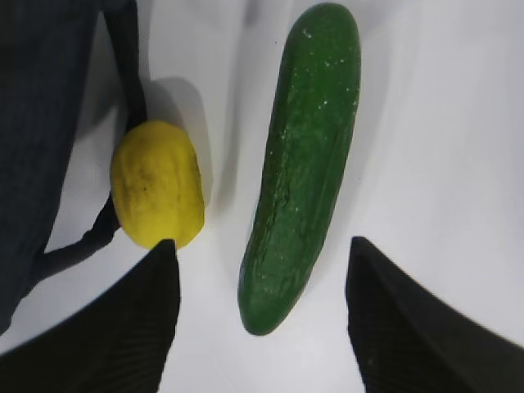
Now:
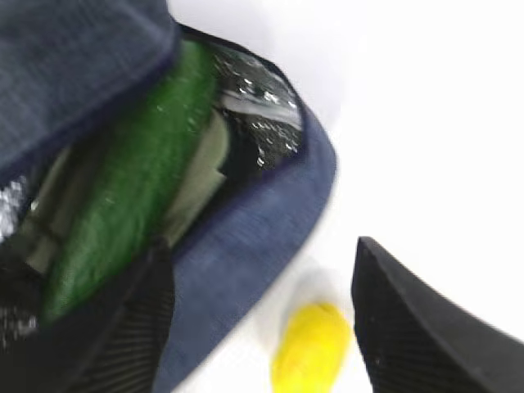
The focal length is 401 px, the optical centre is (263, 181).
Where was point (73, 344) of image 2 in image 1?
on the gripper
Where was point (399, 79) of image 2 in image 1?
out of view
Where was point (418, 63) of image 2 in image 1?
out of view
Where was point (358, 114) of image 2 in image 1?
out of view
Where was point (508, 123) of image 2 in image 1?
out of view
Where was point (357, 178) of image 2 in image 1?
out of view
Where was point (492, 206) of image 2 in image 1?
out of view
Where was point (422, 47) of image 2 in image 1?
out of view
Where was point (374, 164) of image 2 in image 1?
out of view
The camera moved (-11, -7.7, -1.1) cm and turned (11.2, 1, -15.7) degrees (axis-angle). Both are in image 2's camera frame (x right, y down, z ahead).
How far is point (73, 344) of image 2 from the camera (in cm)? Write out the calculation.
In image 1: it moves with the camera, so can't triangulate
Estimated depth ≈ 6.9 cm
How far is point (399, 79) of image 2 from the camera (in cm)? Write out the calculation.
In image 1: out of view, so can't triangulate
Estimated depth ≈ 28.1 cm
